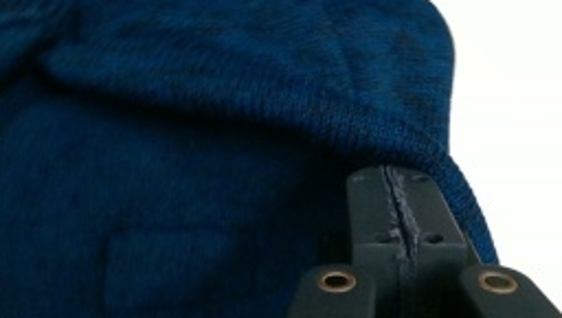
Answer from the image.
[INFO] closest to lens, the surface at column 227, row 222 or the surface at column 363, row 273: the surface at column 363, row 273
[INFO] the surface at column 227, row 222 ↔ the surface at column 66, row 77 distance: 5.0 cm
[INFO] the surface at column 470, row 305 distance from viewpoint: 6.4 cm
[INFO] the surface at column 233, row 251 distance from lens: 10.6 cm
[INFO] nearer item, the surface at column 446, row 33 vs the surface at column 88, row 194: the surface at column 88, row 194
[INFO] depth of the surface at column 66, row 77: 11.6 cm
